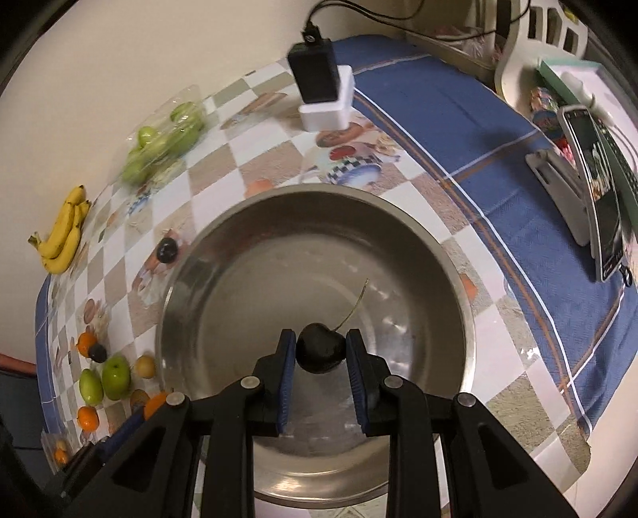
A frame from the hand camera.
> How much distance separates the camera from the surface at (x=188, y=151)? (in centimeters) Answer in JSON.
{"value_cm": 28.7}
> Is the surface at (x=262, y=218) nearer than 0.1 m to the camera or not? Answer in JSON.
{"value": false}
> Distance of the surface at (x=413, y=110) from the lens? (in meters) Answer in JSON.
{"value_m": 0.217}
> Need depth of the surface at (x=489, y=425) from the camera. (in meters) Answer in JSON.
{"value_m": 0.051}
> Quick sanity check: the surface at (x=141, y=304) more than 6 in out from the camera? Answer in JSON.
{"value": true}
